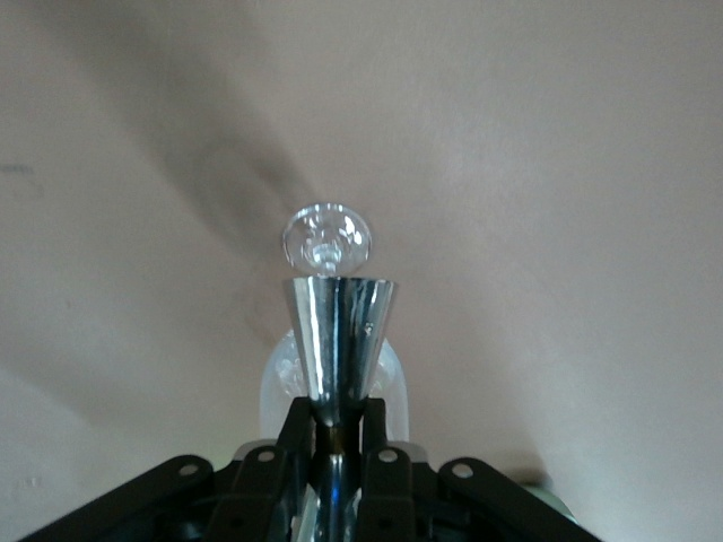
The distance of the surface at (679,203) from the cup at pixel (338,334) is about 0.338 m.
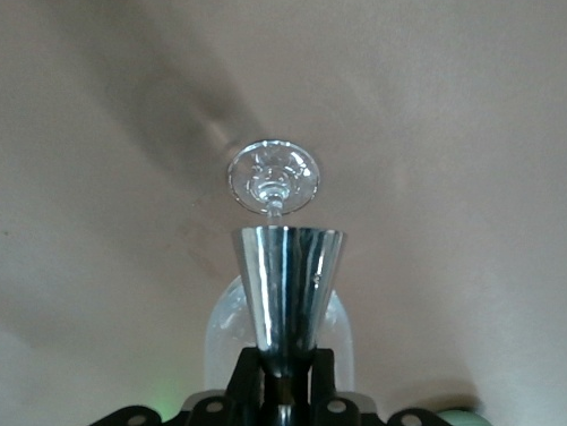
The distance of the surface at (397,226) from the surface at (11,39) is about 0.297 m.
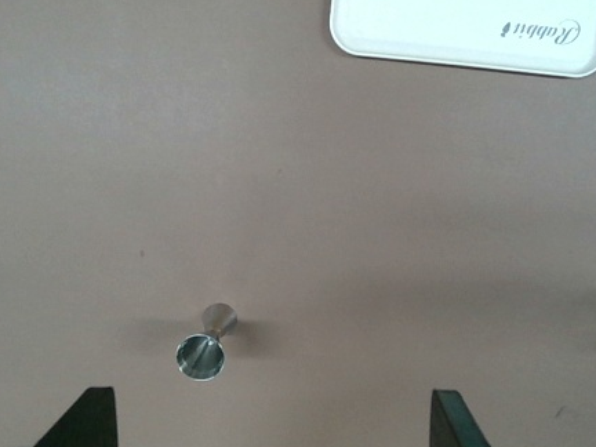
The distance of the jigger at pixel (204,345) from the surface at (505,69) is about 0.438 m.
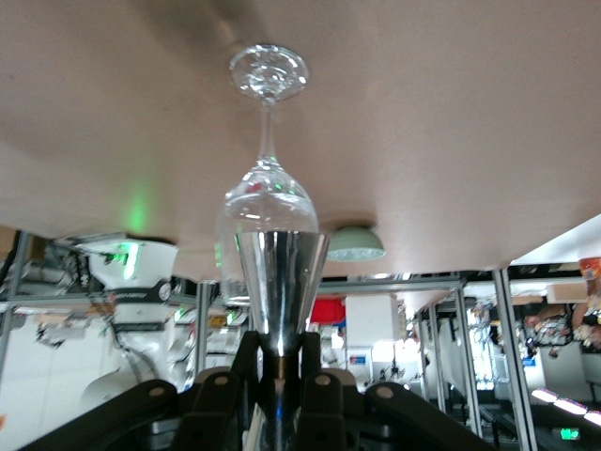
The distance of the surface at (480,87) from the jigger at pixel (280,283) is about 0.307 m.
